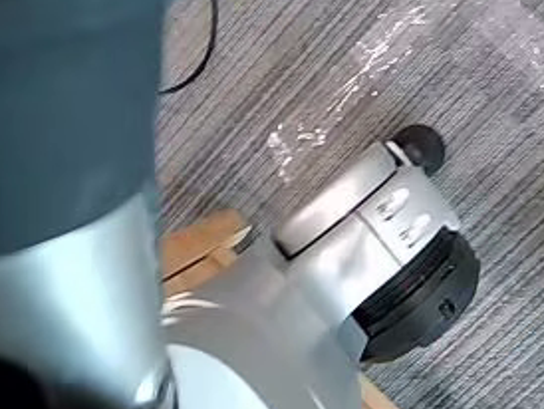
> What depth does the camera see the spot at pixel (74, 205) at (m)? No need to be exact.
Maybe 0.09m.
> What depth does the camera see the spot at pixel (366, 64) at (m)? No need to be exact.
Maybe 0.68m.
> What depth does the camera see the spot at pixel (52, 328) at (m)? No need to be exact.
Maybe 0.11m.
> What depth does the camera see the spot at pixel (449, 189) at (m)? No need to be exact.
Maybe 0.68m.
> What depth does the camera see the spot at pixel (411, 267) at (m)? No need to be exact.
Maybe 0.32m.
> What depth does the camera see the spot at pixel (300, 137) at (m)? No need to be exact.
Maybe 0.73m.
